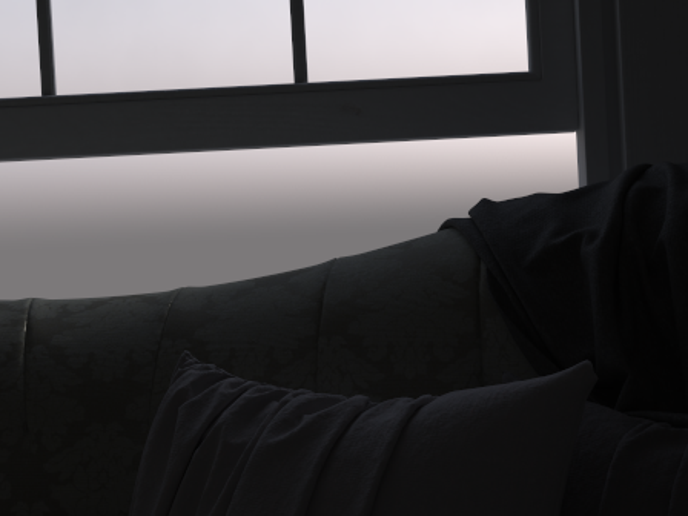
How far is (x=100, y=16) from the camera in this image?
2339 mm

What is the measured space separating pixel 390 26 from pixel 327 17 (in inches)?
4.3

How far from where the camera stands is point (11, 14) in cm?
235

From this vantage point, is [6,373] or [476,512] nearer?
[476,512]

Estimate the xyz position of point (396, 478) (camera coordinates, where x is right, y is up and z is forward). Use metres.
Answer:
(0.05, -0.21, 1.32)

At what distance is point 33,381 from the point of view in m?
1.73

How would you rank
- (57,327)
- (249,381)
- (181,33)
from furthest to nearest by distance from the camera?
1. (181,33)
2. (57,327)
3. (249,381)

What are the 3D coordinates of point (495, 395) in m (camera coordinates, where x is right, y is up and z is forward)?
(0.15, -0.14, 1.35)

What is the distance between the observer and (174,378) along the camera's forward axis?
160 centimetres

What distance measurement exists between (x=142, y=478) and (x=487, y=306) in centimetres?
47

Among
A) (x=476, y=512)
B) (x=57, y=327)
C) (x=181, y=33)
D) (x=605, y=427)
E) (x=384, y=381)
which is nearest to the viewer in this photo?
(x=476, y=512)

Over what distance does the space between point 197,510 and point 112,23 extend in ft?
3.79

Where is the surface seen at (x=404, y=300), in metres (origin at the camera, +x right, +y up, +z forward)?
(0.08, -0.05, 1.72)

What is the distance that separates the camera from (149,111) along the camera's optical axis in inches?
91.0

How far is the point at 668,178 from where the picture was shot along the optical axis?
66.0 inches

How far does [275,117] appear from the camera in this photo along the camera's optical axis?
7.56ft

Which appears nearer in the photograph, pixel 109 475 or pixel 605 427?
pixel 605 427

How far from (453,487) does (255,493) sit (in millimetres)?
208

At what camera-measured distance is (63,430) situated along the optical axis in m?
1.69

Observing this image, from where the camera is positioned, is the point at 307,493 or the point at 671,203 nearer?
the point at 307,493

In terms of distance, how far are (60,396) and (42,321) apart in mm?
136

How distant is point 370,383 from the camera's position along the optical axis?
5.45 feet

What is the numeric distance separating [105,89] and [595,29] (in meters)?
0.83
